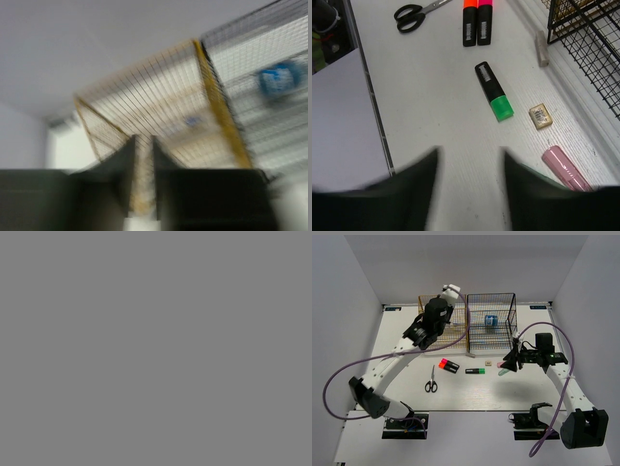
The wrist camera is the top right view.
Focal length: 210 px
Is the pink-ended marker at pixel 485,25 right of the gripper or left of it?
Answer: Right.
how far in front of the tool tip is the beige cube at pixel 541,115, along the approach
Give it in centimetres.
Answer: ~11.9cm.
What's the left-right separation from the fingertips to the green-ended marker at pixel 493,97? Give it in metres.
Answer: 0.028m right.
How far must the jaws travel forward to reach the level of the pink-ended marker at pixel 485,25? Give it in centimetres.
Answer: ~28.1cm.
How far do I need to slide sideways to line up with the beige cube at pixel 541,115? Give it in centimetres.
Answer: 9.5cm right.
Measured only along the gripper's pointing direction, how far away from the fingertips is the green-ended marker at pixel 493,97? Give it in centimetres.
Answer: ~15.6cm.
